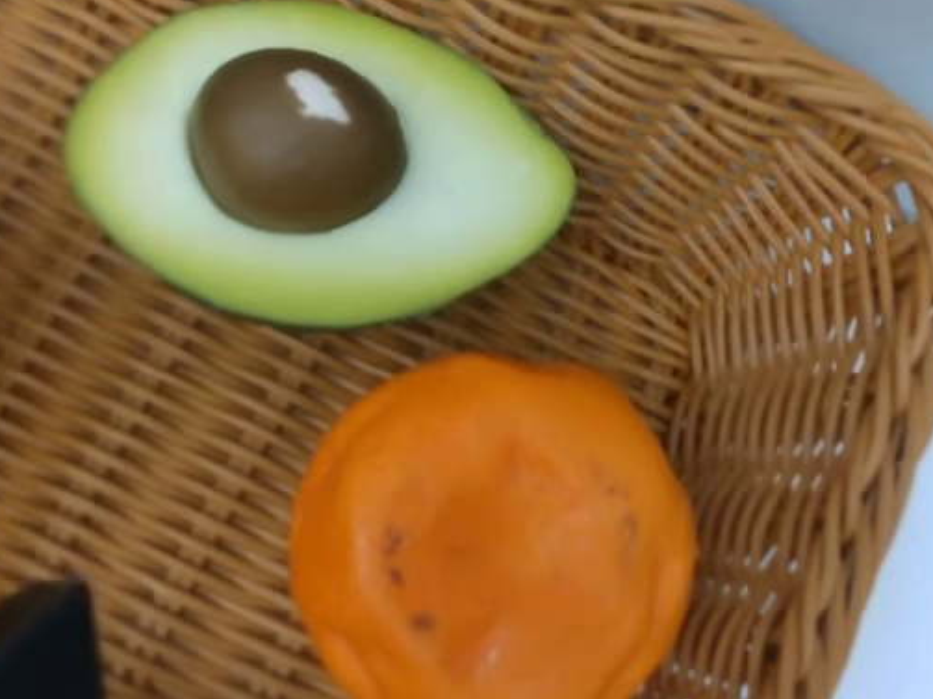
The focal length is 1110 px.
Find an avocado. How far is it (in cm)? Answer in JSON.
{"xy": [318, 160], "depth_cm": 19.8}
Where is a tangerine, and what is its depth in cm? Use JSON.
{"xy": [490, 547], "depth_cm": 18.7}
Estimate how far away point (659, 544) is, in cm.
19.6
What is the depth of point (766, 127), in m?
0.22
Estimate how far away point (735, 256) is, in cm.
25.4
